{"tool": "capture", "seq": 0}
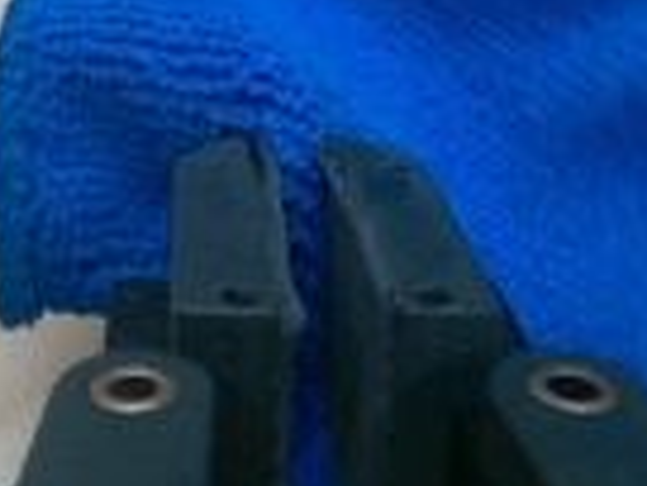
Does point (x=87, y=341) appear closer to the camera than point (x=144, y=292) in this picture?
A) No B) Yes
A
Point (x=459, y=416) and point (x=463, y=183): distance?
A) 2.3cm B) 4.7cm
B
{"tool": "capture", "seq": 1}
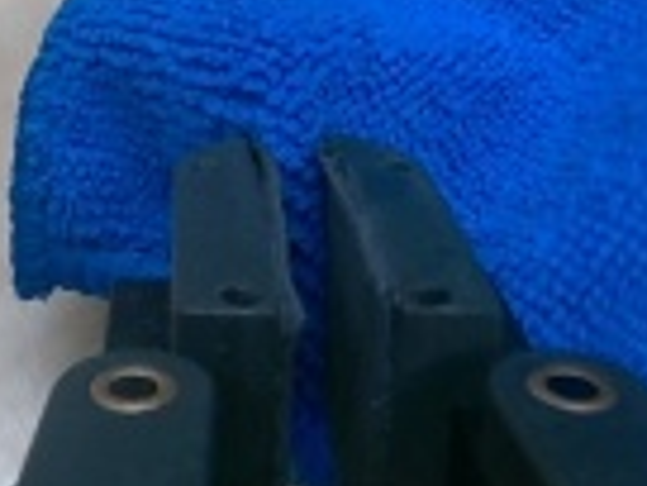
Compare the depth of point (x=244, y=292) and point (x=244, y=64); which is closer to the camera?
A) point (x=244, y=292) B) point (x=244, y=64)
A
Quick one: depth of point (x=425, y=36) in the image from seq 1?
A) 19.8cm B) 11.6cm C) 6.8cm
B
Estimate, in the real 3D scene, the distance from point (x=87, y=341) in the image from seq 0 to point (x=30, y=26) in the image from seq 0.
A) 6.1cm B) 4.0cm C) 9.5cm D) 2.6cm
A
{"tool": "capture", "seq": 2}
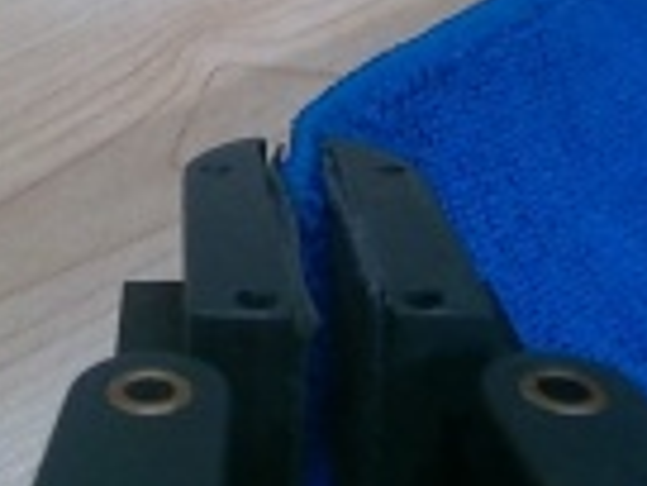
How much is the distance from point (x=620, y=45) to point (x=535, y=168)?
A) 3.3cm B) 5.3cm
A
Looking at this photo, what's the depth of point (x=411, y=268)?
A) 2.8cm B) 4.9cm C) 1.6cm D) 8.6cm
D
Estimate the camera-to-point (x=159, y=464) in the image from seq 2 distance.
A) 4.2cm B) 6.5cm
B
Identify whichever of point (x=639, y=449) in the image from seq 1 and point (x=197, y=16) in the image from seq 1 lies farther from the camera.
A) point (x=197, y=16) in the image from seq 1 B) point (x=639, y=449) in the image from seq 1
A
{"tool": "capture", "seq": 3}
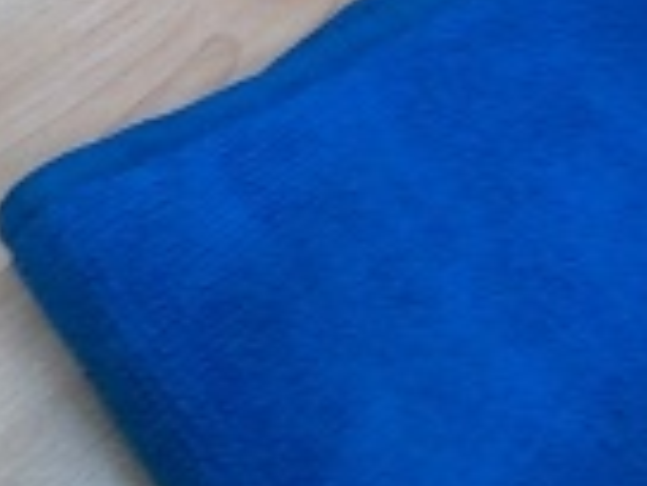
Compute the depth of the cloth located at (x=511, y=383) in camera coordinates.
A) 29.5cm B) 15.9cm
B
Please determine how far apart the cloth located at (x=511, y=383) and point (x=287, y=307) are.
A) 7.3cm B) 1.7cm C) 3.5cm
C
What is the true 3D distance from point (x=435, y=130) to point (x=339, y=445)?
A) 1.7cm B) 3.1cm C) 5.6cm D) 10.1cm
C
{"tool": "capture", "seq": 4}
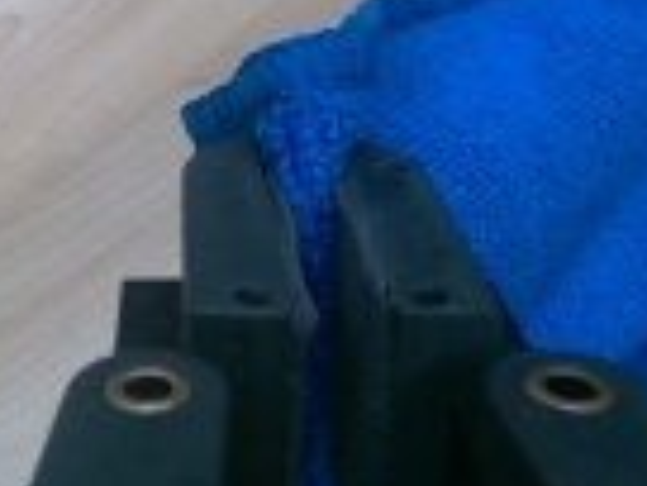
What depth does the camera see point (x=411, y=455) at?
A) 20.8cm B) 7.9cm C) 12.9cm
B
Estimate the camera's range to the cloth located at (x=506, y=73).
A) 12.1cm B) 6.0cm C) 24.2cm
A
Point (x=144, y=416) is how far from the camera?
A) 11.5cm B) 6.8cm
B
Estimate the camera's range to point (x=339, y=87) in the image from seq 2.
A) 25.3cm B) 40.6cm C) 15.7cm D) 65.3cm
C
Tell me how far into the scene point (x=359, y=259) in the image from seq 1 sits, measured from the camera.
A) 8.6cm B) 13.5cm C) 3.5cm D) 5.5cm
A
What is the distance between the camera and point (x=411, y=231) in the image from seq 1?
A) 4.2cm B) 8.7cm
B
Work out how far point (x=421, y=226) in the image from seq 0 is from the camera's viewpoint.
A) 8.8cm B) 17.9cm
A
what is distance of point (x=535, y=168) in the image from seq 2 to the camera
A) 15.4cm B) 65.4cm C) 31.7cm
A
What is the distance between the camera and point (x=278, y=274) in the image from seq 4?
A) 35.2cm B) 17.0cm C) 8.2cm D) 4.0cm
C
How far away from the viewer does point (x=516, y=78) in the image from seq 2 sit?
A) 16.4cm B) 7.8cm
A
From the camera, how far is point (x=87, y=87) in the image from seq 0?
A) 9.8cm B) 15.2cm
A
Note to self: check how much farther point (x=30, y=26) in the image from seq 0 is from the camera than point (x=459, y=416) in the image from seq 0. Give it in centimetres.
2.1cm
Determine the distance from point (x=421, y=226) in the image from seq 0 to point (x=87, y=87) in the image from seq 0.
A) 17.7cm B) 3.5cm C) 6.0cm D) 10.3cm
B
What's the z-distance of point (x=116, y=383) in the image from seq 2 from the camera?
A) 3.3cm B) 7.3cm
B
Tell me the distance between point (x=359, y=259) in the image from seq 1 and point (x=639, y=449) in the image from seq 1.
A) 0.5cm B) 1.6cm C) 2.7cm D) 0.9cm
C
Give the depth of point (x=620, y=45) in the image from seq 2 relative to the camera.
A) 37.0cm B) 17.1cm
B
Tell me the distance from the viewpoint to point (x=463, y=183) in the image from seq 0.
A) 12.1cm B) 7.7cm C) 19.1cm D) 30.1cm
A
